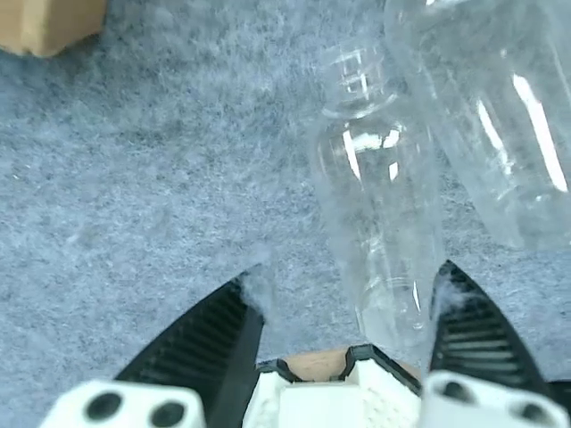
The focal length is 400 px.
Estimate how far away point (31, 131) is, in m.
0.156
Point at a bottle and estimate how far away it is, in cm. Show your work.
Pixel: (371, 156)
Endpoints: (322, 210), (437, 193)
Span in the image = √((437 - 322)² + (210 - 193)²) = 116 px
Real span ≈ 4.8 cm
Distance from the camera = focal length × real span / span in the image = 400 × 4.8 / 116 = 16.6 cm
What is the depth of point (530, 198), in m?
0.165
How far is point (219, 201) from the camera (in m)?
0.170
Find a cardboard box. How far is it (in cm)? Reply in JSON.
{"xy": [37, 27], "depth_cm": 9.6}
